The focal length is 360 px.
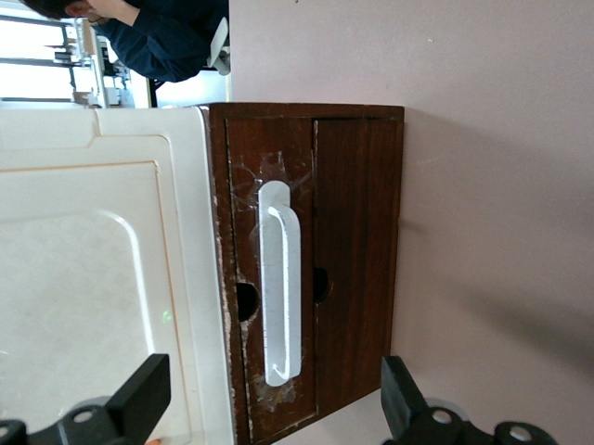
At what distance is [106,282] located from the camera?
275mm

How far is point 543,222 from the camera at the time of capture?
0.915ft

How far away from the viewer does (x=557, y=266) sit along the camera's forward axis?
0.903 feet

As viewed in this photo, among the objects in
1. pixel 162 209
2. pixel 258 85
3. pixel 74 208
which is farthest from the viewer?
pixel 258 85

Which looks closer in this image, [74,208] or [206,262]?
[74,208]

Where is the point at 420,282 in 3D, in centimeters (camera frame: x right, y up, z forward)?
(13.4, -6.0, 40.0)

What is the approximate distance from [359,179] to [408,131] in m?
0.076

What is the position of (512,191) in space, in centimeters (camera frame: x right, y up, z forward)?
(17.5, 3.0, 29.5)

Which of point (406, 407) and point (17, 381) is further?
point (17, 381)

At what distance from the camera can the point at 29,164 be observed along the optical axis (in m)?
0.229

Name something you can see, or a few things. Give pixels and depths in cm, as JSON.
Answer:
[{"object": "handle", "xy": [279, 283], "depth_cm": 33.3}]

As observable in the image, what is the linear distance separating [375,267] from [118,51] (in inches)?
51.93

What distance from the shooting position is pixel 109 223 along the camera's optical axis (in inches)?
10.42

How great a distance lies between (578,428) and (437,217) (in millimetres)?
204

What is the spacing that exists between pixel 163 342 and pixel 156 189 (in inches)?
5.27

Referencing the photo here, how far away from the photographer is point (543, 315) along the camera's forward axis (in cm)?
29.0

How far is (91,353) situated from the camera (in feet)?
0.926

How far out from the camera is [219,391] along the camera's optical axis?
0.355m
